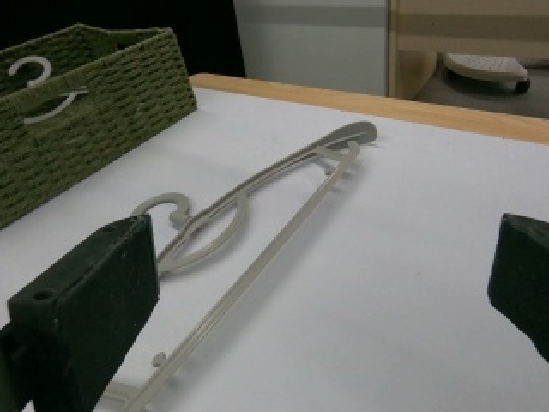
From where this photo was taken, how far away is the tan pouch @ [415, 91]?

not in frame

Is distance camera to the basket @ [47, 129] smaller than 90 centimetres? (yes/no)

yes

